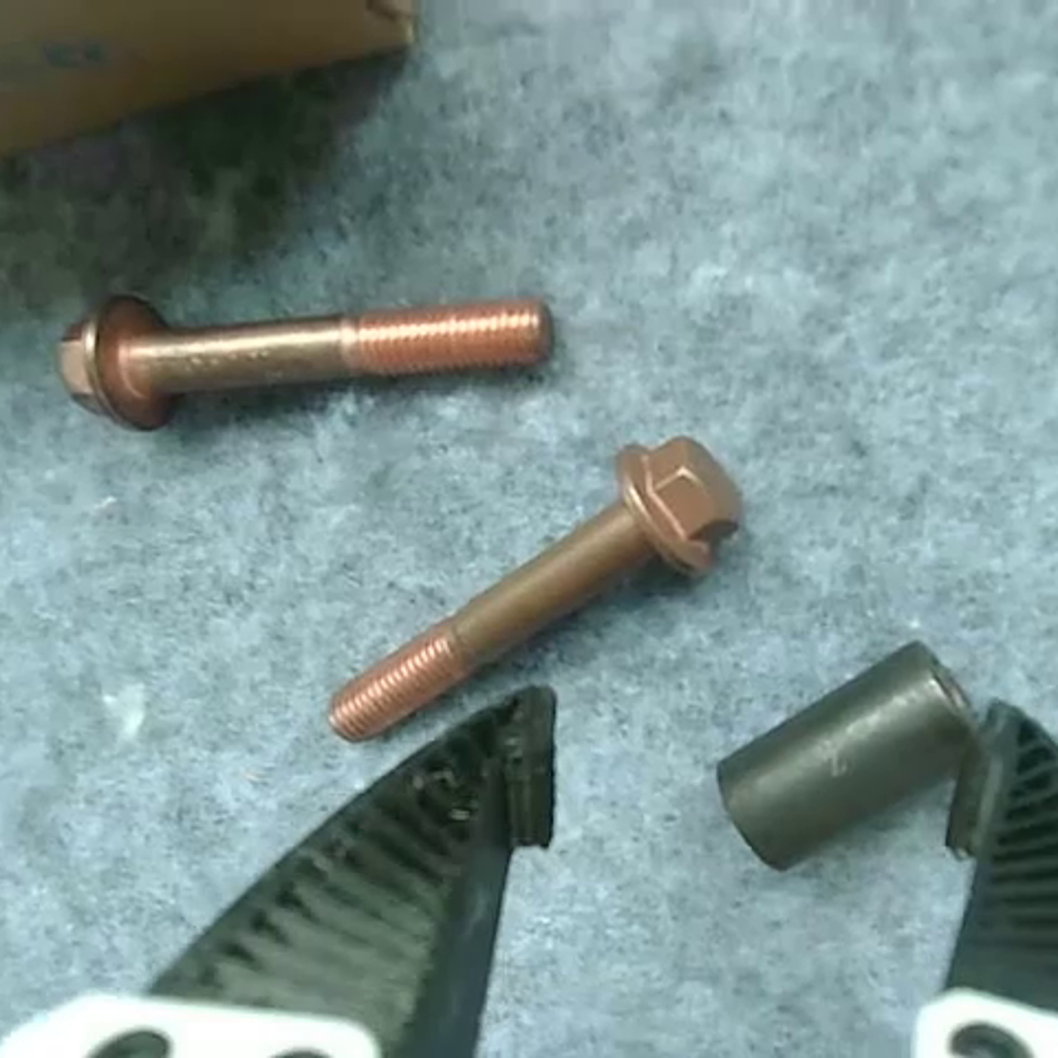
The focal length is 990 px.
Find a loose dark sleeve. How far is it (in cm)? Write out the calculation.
Position in the image: (843, 754)
Endpoints: (739, 829), (960, 691)
Size in pixels = √((960 − 739)² + (829 − 691)²) = 261 px
Physical size ≈ 3.4 cm
Depth = focal length × physical size ÷ size in pixels = 990 × 3.4 ÷ 261 = 12.9 cm
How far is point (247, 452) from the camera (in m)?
0.161
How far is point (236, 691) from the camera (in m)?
0.169
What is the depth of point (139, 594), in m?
0.171
